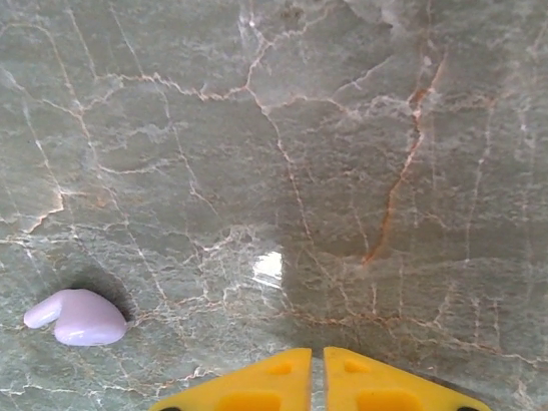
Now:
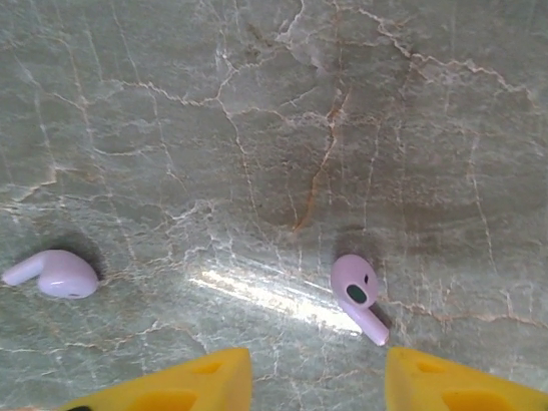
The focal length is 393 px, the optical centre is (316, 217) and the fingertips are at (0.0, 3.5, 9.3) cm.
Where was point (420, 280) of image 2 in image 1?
out of view
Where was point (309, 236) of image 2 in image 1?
[385, 269]
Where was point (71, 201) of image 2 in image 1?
[84, 232]
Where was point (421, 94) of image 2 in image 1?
out of view
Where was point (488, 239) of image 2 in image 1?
out of view
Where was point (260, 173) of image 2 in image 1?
[314, 188]
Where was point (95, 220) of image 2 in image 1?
[114, 252]
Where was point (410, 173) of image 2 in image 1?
[542, 179]
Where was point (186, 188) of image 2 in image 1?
[217, 212]
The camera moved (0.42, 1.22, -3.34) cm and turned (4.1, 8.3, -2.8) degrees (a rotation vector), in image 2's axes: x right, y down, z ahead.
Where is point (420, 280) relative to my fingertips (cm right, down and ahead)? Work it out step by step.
Match in image 1: out of view, so can't triangulate
Depth by eye ≈ 11.9 cm
Right of the camera = (x - centre x) * depth / focal length = (420 - 316) * 11.9 / 393 = 3.1 cm
Down from the camera = (y - centre y) * depth / focal length = (280 - 217) * 11.9 / 393 = 1.9 cm
Offset = (right, down, depth) - fingertips = (3.1, 1.9, 11.9) - (0.0, 3.5, 9.3) = (3.1, -1.6, 2.6) cm
If I closed now, would that point be between the fingertips? no
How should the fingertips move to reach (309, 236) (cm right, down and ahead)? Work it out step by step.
Match in image 1: (385, 269)
Lens distortion: small
Without the rotation = (385, 269) rotated by (-4.1, -8.3, 2.8) degrees = (325, 299)
Disparity in y = 299 - 236 = 63 px
Pixels from centre = 299 - 217 = 82 px
Depth = (focal length * move down - pixels from centre * move ahead) / disparity = (393 * 1.22 - 82 * (-3.34)) / 63 = (479.46 - (-273.88)) / 63 = 753.34 / 63 = 12.0 cm
Right of the camera = (x - centre x) * depth / focal length = (309 - 316) * 12.0 / 393 = -0.2 cm
Down from the camera = (y - centre y) * depth / focal length = (236 - 217) * 12.0 / 393 = 0.6 cm
Offset = (right, down, depth) - fingertips = (-0.2, 0.6, 12.0) - (0.0, 3.5, 9.3) = (-0.2, -2.9, 2.7) cm
If I closed now, would that point be between the fingertips? no
